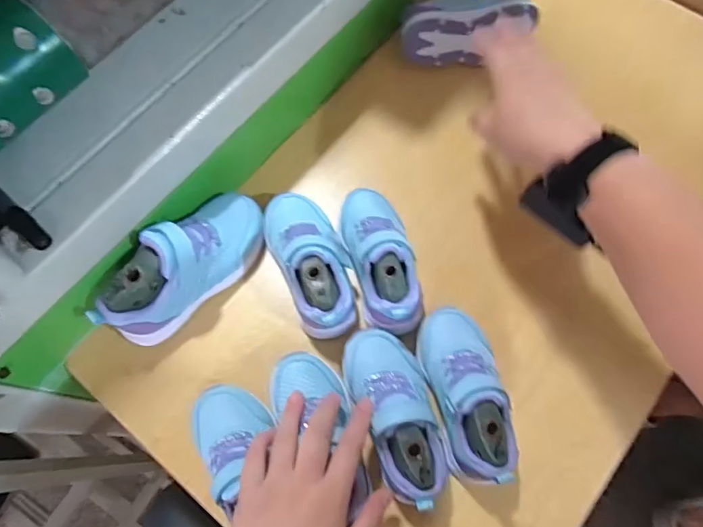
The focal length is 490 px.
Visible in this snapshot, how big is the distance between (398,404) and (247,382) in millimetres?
166

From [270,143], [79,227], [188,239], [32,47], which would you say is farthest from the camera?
[270,143]

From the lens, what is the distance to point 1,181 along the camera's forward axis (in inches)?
16.36

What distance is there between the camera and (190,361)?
49.7 centimetres

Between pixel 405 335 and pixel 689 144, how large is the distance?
39.3cm

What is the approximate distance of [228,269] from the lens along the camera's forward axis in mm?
502

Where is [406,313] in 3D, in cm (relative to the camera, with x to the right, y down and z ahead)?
(4.8, 4.4, 43.7)

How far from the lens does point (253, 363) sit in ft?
1.64

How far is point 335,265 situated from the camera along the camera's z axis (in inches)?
18.54

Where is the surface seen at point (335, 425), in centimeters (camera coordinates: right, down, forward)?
(-1.3, 13.4, 40.9)

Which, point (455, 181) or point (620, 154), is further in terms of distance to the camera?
point (455, 181)

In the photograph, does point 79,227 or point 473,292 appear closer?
point 79,227

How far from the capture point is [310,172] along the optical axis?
579mm

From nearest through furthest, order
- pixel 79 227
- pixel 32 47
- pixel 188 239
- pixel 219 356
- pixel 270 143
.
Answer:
pixel 32 47
pixel 79 227
pixel 188 239
pixel 219 356
pixel 270 143

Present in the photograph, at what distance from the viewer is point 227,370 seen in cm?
49.7

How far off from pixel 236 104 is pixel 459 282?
29.0 centimetres

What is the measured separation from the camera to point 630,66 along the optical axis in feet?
1.92

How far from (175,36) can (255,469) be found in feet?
1.32

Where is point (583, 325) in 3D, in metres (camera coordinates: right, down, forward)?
(0.235, 0.063, 0.501)

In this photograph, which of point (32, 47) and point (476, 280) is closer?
point (32, 47)

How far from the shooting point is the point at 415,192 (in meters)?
0.57

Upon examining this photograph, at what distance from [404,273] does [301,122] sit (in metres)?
0.24

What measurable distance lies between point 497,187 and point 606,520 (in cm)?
94.6
